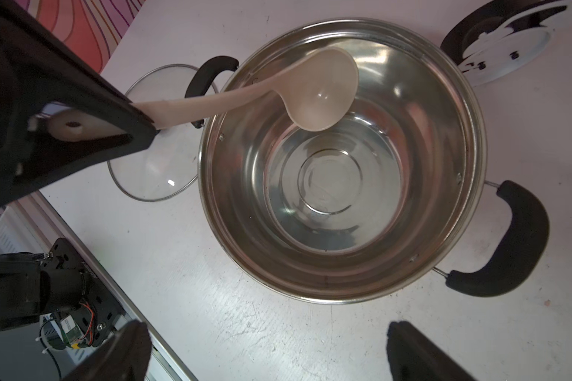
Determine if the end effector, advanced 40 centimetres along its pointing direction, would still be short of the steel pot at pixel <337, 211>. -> no
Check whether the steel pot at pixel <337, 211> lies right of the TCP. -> yes
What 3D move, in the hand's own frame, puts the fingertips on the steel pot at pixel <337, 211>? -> right: 8.7 centimetres, down: 8.3 centimetres, forward: 23.3 centimetres
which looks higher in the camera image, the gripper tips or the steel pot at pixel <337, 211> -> the steel pot at pixel <337, 211>
